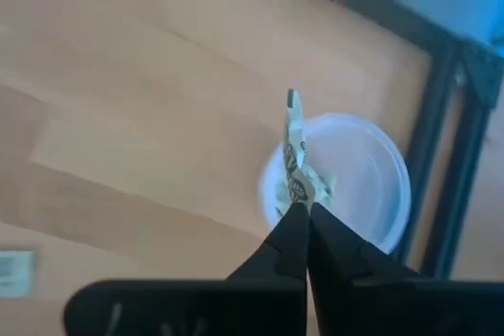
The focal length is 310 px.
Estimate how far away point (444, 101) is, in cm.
31.6
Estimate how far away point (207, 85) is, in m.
0.270
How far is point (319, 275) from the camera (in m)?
0.079
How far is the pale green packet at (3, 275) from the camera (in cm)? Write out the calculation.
Real size ~ 3.4 cm
Opposite edges: (3, 251), (3, 297)
Size in pixels = 297 - 251 = 46 px
Depth = focal length * real size / size in pixels = 310 * 3.4 / 46 = 22.9 cm
